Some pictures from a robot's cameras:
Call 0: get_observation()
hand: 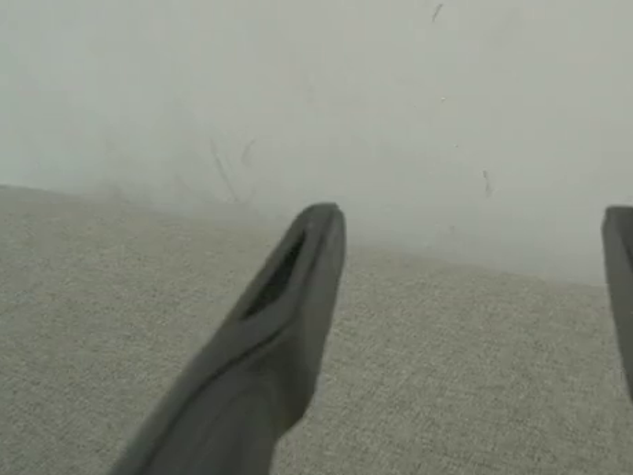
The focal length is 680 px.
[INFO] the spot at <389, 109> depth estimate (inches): 19.5
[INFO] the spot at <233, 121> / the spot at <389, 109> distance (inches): 6.3
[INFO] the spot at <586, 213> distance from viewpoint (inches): 17.6
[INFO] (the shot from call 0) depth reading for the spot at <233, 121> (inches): 23.6
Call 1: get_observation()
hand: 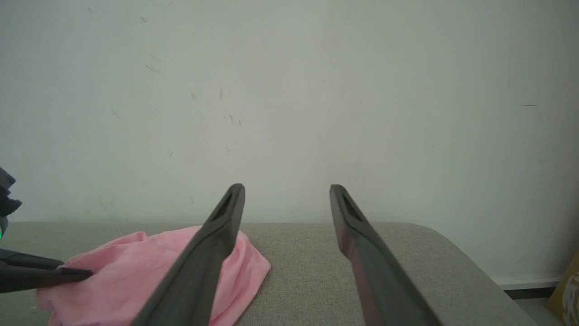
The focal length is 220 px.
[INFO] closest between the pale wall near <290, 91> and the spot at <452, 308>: spot at <452, 308>
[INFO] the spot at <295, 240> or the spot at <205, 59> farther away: spot at <205, 59>
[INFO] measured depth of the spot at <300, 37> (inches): 17.6
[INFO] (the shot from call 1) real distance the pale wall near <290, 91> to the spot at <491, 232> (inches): 25.0
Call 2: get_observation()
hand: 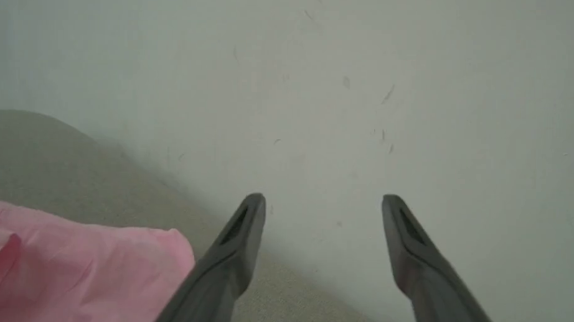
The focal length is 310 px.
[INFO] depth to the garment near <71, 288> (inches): 10.3
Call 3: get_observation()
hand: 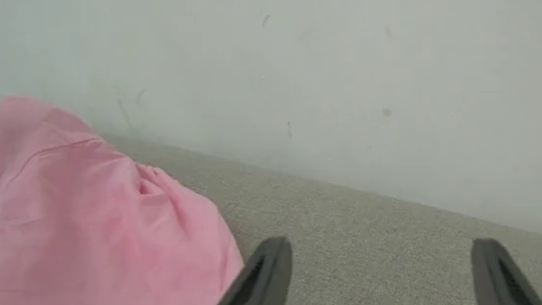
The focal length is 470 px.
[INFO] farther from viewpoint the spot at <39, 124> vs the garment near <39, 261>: spot at <39, 124>
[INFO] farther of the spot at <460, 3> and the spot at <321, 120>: spot at <321, 120>
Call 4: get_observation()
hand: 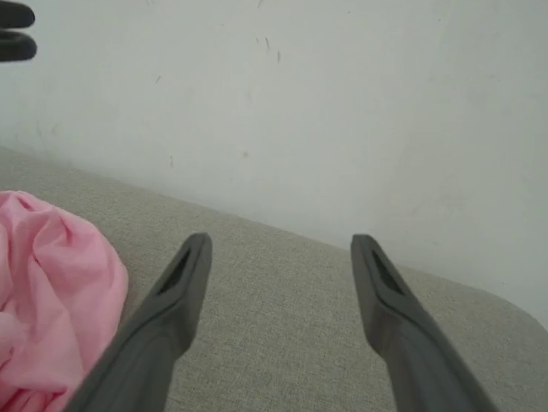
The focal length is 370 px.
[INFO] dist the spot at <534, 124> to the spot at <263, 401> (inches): 18.1
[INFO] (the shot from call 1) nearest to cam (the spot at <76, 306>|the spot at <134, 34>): spot at <76, 306>
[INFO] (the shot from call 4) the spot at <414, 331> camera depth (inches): 2.8
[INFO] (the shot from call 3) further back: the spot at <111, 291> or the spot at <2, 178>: spot at <2, 178>
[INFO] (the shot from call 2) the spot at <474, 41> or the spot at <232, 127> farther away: spot at <232, 127>
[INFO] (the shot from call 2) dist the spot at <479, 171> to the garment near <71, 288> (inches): 17.3
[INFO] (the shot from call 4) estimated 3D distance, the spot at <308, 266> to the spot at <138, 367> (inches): 13.6
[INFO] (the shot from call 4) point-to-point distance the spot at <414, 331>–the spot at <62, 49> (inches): 26.3
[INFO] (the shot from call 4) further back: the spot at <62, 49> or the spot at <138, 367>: spot at <62, 49>
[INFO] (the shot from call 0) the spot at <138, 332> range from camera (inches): 14.6
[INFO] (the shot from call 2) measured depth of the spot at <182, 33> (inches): 21.6
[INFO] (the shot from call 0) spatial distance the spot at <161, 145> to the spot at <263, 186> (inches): 4.5
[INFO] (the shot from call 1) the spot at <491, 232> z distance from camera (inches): 22.3
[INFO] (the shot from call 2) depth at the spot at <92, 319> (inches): 9.9
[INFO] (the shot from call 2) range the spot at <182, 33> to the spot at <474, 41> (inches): 18.0
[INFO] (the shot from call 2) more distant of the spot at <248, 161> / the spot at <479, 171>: spot at <248, 161>
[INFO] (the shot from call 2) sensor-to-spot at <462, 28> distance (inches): 13.2
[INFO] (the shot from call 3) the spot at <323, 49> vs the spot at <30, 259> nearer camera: spot at <30, 259>
